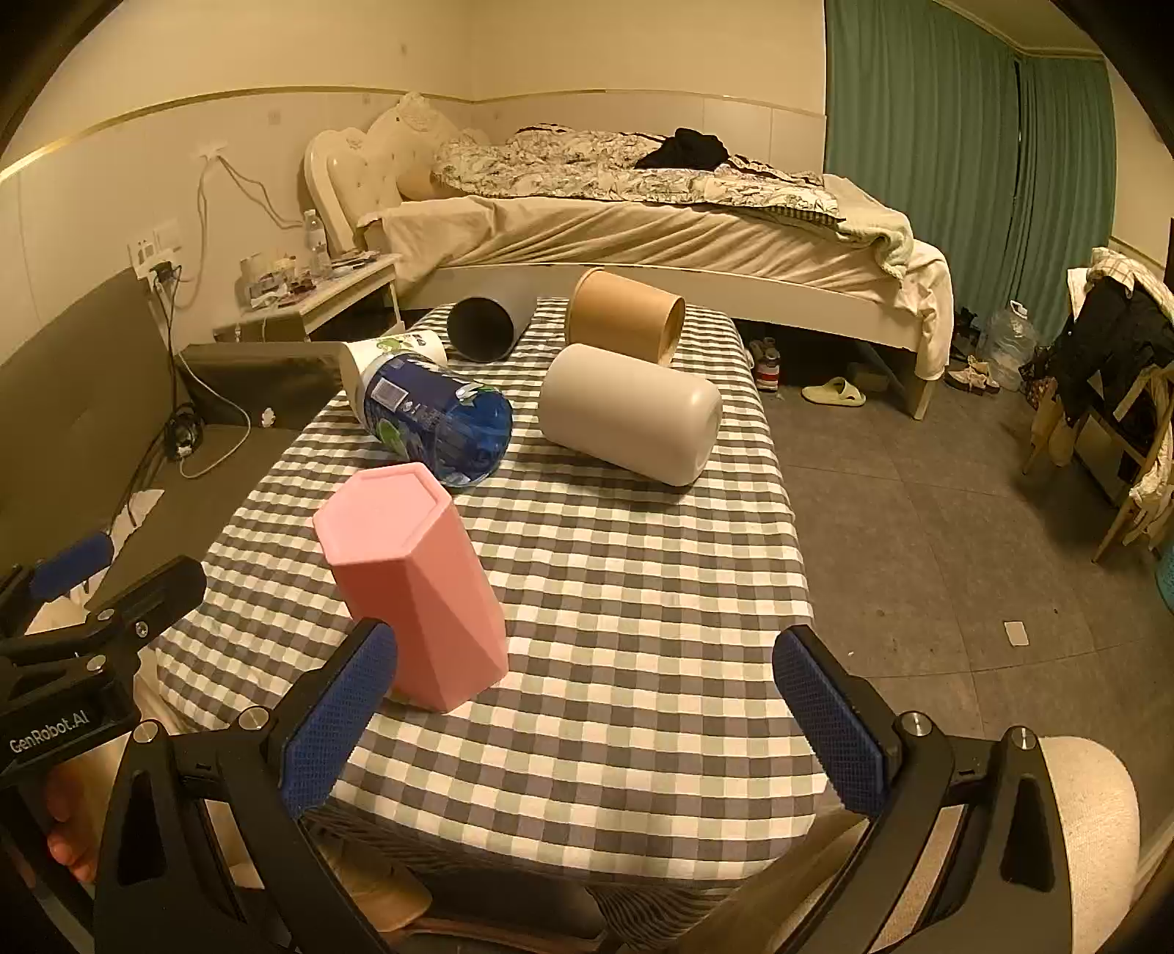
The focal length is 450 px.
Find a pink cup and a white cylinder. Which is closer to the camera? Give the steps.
Pink cup: pixel (393, 538), depth ≈ 13.2 cm
White cylinder: pixel (650, 419), depth ≈ 25.1 cm
Comparison: 13.2 < 25.1
Closer to the camera: pink cup
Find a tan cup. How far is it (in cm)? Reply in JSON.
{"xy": [613, 312], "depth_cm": 36.2}
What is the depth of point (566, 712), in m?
0.18
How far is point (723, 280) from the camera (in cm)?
115.1
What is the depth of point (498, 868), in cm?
13.5
